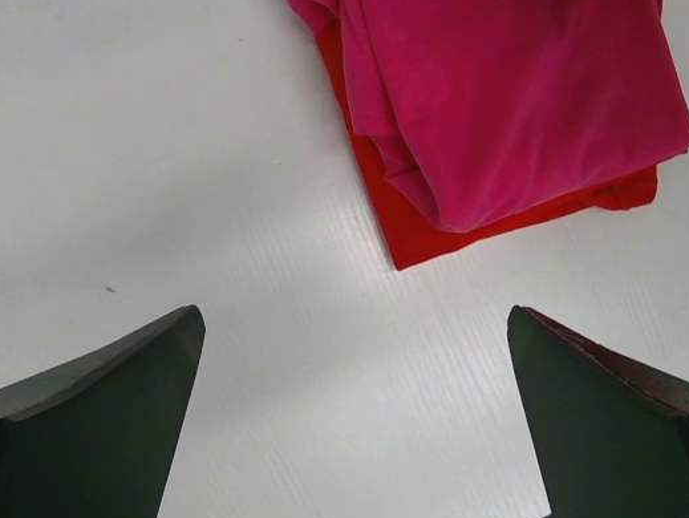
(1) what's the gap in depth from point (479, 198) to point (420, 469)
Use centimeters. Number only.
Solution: 6.6
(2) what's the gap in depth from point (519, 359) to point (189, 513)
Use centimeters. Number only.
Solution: 20.1
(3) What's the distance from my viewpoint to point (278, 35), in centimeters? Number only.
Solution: 33.6
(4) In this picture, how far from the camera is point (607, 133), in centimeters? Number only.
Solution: 31.0
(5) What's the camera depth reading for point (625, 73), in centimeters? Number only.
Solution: 31.2
